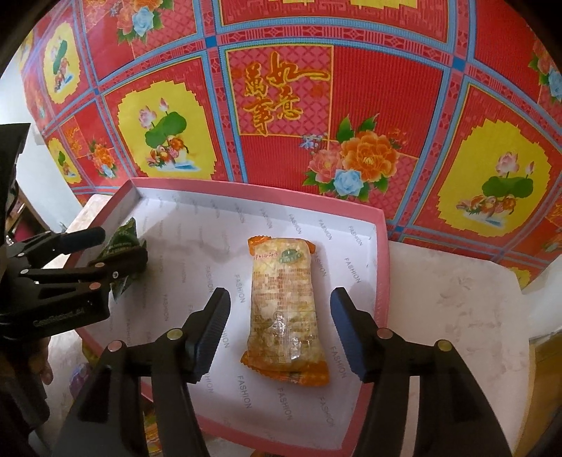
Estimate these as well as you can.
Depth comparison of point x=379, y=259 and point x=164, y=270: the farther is point x=164, y=270.
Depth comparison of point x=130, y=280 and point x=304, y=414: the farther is point x=130, y=280.
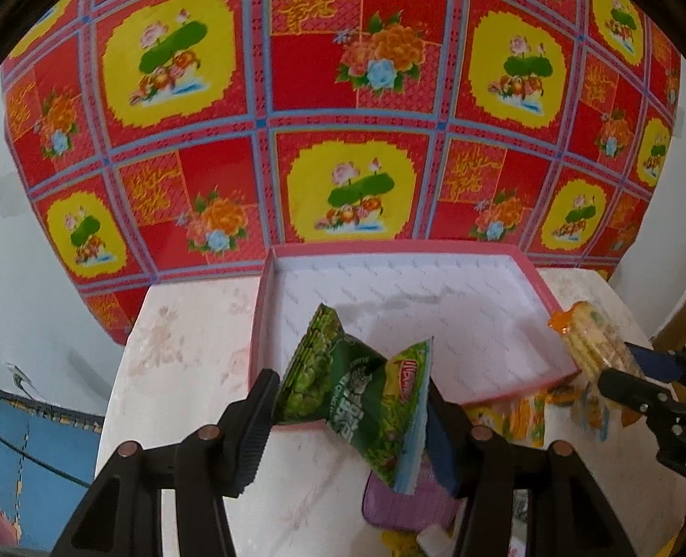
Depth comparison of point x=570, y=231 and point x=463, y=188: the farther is point x=570, y=231.
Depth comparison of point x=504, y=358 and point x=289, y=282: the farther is point x=289, y=282.
